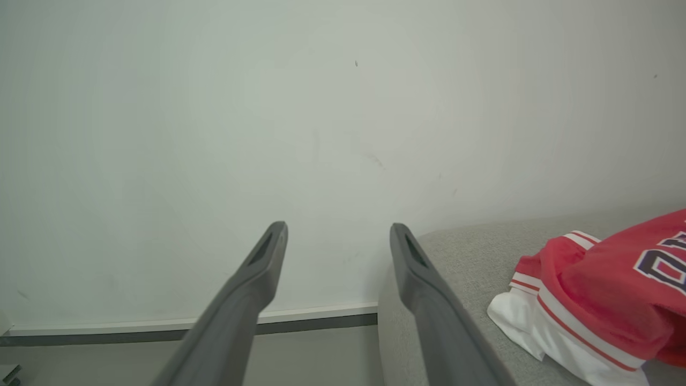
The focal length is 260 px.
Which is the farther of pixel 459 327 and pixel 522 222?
pixel 522 222

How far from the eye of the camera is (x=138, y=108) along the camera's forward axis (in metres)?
0.447

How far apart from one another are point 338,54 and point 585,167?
531mm

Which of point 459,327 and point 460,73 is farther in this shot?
point 460,73

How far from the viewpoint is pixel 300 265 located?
1.966 ft

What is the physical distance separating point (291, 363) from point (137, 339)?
44.0 centimetres

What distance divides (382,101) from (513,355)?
40.3cm

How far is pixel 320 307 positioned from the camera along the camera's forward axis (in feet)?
2.150

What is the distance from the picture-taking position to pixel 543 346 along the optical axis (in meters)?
0.199

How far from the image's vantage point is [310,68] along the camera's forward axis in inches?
16.91

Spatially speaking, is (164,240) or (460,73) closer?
(460,73)

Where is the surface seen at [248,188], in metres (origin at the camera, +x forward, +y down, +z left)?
(0.516, -0.051, 0.182)

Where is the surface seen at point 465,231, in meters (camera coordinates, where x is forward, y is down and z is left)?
(0.398, 0.026, -0.192)

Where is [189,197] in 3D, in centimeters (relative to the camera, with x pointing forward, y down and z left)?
(52.1, -3.4, 30.2)

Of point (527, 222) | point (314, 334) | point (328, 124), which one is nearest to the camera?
point (527, 222)

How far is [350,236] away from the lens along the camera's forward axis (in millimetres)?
569

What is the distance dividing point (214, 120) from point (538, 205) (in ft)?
2.198

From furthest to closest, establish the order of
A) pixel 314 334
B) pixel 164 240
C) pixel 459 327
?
pixel 314 334 → pixel 164 240 → pixel 459 327

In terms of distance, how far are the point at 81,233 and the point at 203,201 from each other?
11.72 inches

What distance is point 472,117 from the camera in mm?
466

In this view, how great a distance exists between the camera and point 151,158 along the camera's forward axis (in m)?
0.486

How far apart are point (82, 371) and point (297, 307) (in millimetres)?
558

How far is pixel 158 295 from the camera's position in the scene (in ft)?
2.062
